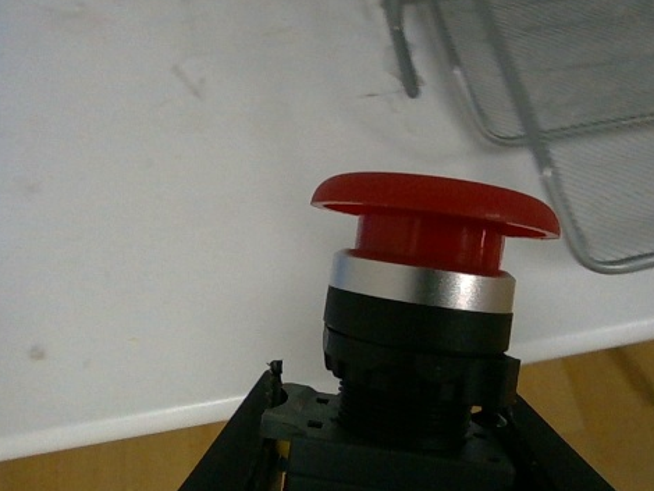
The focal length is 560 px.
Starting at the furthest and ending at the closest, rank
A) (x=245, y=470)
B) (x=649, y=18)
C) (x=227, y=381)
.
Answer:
(x=649, y=18) > (x=227, y=381) > (x=245, y=470)

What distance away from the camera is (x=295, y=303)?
33.5 centimetres

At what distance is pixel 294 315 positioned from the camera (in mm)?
332

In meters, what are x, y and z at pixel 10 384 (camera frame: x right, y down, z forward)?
(-0.179, 0.079, 0.311)

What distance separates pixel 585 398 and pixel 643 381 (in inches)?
4.75

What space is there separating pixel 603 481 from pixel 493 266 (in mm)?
32

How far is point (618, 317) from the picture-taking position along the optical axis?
0.329 metres

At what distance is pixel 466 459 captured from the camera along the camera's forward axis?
0.241 feet

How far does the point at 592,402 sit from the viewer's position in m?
0.996

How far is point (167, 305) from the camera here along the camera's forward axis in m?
0.334

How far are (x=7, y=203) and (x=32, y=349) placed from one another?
4.22 inches

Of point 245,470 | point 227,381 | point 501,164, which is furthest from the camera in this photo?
point 501,164

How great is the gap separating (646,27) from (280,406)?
1.565ft

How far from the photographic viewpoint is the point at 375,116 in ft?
1.311

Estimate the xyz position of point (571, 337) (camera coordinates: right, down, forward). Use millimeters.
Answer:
(144, 54, 324)

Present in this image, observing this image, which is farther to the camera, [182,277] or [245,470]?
[182,277]

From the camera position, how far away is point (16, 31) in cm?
44.0

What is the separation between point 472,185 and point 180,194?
0.319m

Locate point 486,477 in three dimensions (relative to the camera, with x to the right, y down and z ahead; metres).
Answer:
(0.021, 0.031, 0.073)

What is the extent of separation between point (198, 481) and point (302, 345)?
0.832 ft

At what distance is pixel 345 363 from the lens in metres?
0.080

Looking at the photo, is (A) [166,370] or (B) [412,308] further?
(A) [166,370]

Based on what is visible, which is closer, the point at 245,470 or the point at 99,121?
the point at 245,470
